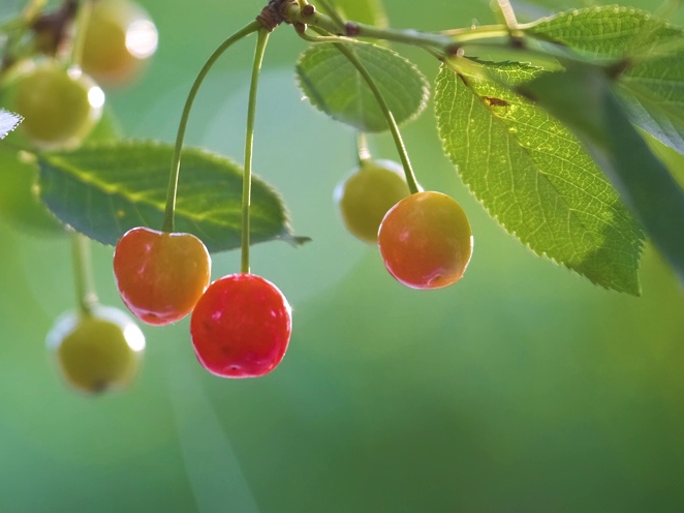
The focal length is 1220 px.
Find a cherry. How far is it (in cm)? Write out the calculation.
Location: (241, 327)
Edge pixels: (222, 375), (259, 276)
Apparent size = sqrt((259 - 222)^2 + (375 - 276)^2) = 106 px
Real size: about 1.9 cm
Depth = focal length * real size / apparent size = 1220 * 1.9 / 106 = 21.9 cm
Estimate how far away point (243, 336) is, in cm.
22.0
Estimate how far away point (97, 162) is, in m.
0.268
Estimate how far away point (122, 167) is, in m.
0.267
